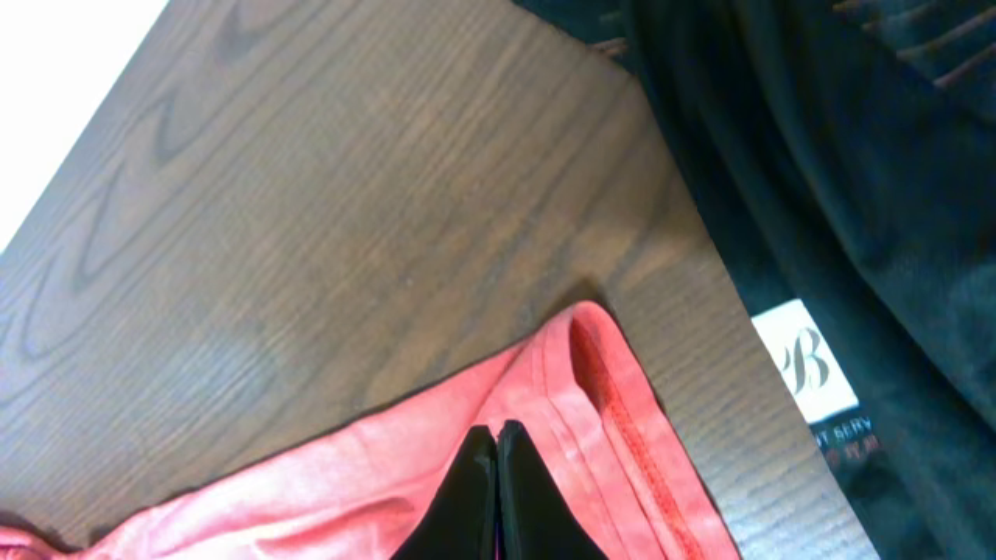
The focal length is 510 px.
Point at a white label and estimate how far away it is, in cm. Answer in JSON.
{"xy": [810, 366], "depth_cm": 16.1}
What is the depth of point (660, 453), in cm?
18.1
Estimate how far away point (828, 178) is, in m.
0.152
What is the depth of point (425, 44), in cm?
24.3
